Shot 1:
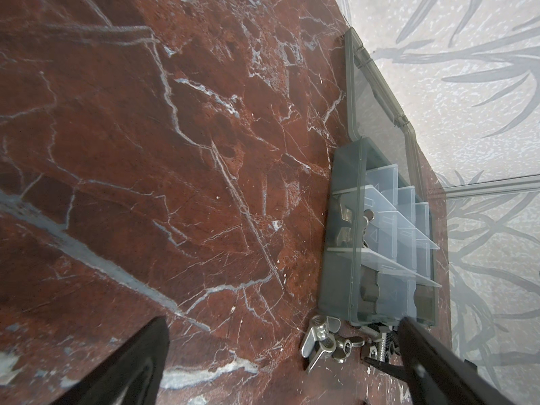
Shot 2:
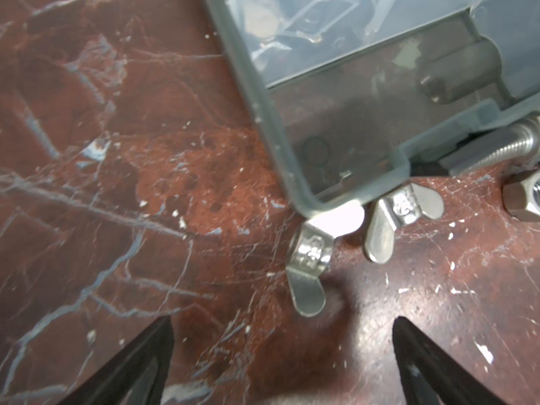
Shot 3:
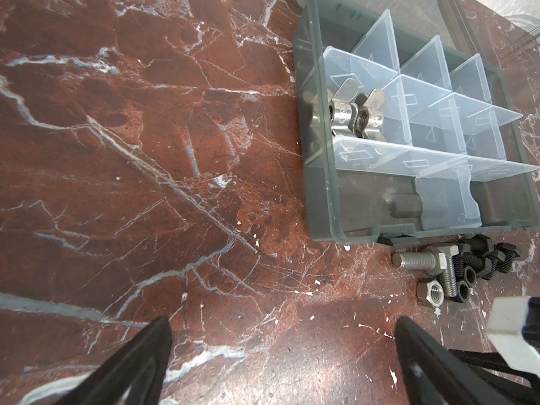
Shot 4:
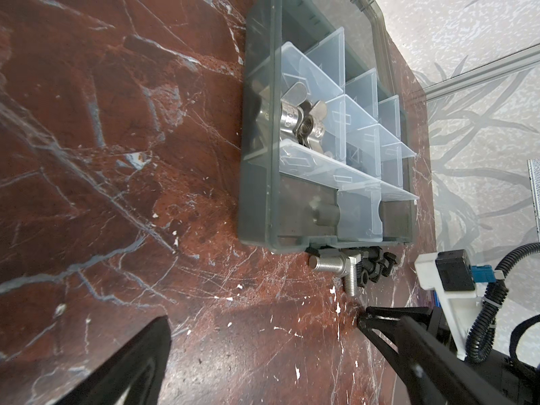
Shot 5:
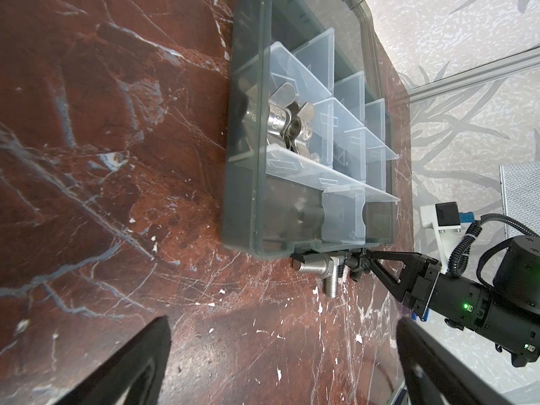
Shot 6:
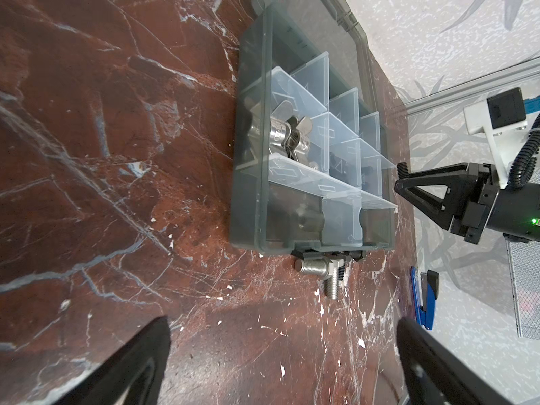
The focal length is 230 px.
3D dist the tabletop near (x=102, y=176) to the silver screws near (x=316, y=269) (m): 0.212
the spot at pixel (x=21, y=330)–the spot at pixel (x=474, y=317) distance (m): 0.846
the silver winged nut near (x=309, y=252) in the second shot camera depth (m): 0.097
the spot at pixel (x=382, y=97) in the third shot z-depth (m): 0.196
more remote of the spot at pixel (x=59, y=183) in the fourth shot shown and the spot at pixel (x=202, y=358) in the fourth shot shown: spot at pixel (x=202, y=358) in the fourth shot shown
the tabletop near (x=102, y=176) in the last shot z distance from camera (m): 0.143
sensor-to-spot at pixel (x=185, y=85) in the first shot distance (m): 0.178
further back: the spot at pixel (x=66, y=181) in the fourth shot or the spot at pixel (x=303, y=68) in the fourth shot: spot at pixel (x=303, y=68) in the fourth shot
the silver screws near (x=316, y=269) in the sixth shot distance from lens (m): 0.260
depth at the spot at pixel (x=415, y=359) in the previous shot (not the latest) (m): 0.078
